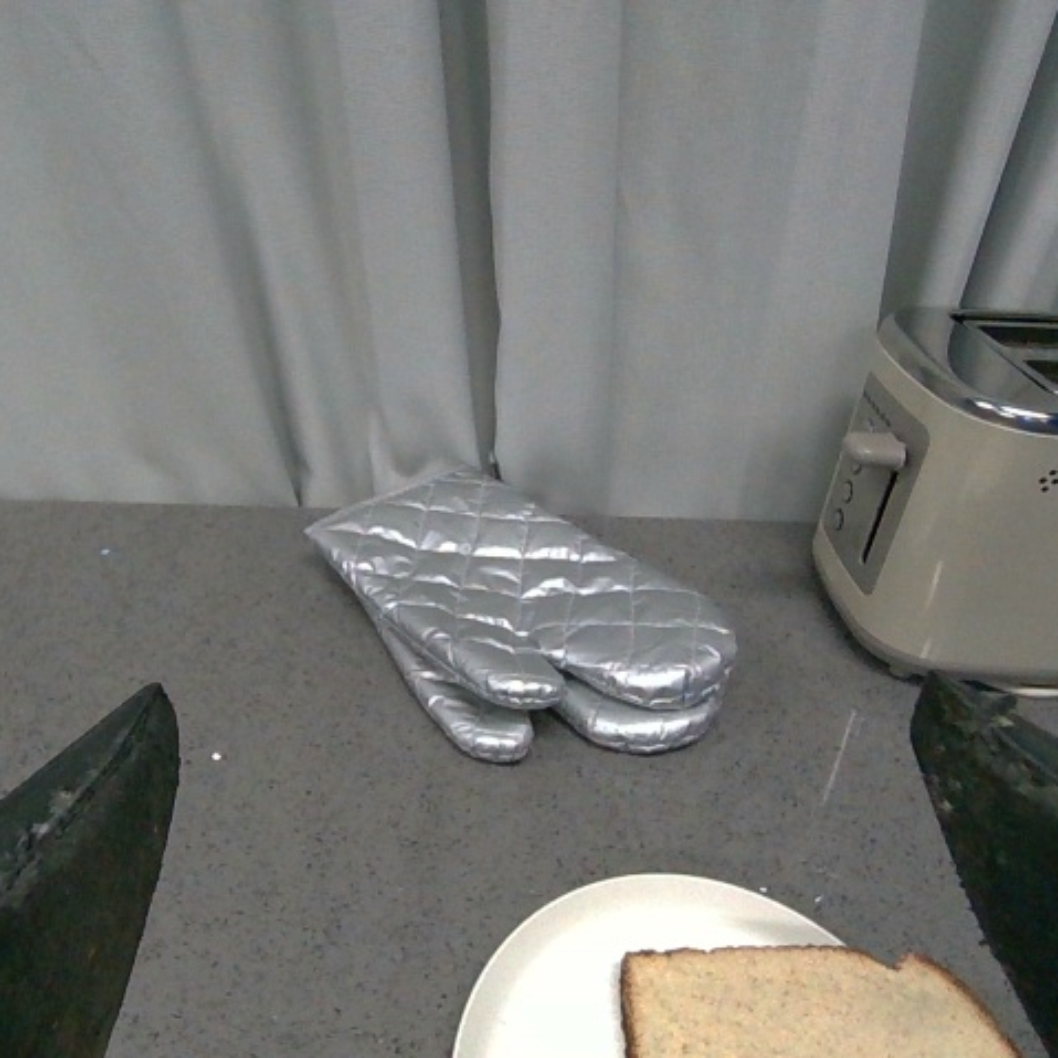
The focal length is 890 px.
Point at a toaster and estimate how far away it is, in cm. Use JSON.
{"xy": [986, 546], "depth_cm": 47.0}
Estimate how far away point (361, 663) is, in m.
0.54
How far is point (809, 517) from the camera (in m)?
0.68
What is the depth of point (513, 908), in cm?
40.1
